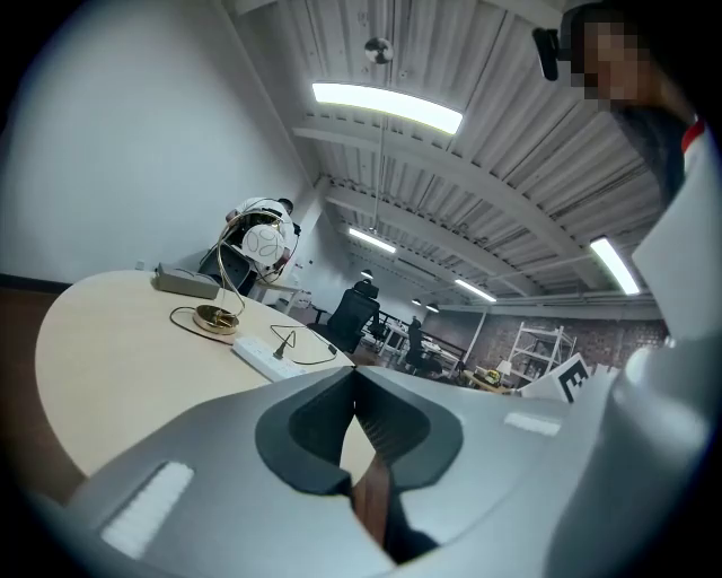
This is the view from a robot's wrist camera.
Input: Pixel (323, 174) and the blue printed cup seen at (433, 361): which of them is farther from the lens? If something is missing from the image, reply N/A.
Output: N/A
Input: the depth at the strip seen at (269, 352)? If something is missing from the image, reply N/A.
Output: 1.3ft
